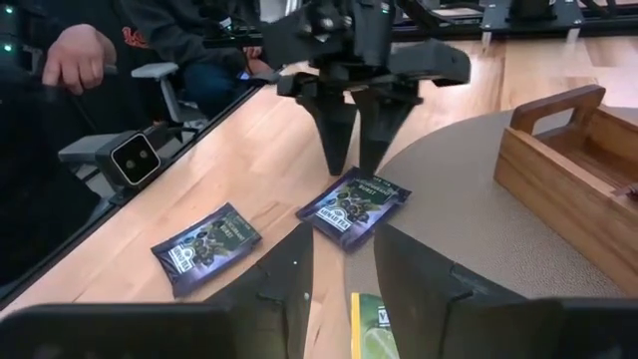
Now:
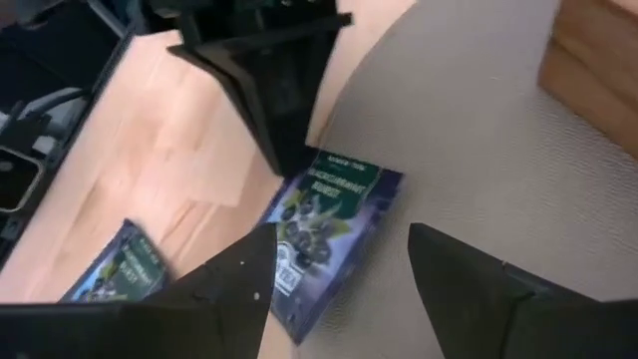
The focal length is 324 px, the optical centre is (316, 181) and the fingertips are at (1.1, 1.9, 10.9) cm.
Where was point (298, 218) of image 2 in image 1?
[350, 199]
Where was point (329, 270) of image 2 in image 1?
[366, 225]
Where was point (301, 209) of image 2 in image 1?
[351, 195]
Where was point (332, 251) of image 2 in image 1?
[369, 217]
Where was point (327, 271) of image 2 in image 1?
[365, 225]
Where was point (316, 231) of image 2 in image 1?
[360, 207]
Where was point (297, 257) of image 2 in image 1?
[348, 216]
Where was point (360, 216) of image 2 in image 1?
[385, 205]
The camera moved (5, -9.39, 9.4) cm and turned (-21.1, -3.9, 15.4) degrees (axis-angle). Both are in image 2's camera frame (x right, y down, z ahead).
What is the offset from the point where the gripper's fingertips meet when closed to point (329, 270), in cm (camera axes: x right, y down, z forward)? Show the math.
Match in image 1: (366, 225)
Lens distortion: small
With the camera's turn undone = (366, 225) rotated by (21.1, 3.9, -15.4) degrees = (384, 86)
Shift in y = 86 − 270 = -184 px
Pixels from centre = 86 − 181 = -95 px
Depth = (focal length × move down − pixels from centre × move ahead) / shift = (324 × (-9.39) − (-95) × 9.4) / (-184) = (-3042.36 − (-893)) / (-184) = -2149.36 / (-184) = 11.7 cm
Right of the camera = (x − centre x) × depth / focal length = (329 − 316) × 11.7 / 324 = 0.5 cm
Down from the camera = (y − centre y) × depth / focal length = (270 − 181) × 11.7 / 324 = 3.2 cm
From the fingertips = (right, down, depth) − fingertips = (0.5, 3.2, 11.7) − (1.1, 1.9, 10.9) = (-0.6, 1.3, 0.8) cm
Would the fingertips close on that exact spot? maybe
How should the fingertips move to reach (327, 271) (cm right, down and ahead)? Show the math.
Match in image 1: (365, 225)
Lens distortion: small
With the camera's turn undone = (365, 225) rotated by (21.1, 3.9, -15.4) degrees = (383, 87)
Shift in y = 87 − 271 = -184 px
Pixels from centre = 87 − 181 = -94 px
Depth = (focal length × move down − pixels from centre × move ahead) / shift = (324 × (-9.39) − (-94) × 9.4) / (-184) = (-3042.36 − (-883.6)) / (-184) = -2158.76 / (-184) = 11.7 cm
Right of the camera = (x − centre x) × depth / focal length = (327 − 316) × 11.7 / 324 = 0.4 cm
Down from the camera = (y − centre y) × depth / focal length = (271 − 181) × 11.7 / 324 = 3.2 cm
From the fingertips = (right, down, depth) − fingertips = (0.4, 3.2, 11.7) − (1.1, 1.9, 10.9) = (-0.7, 1.3, 0.8) cm
Would the fingertips close on that exact spot? maybe
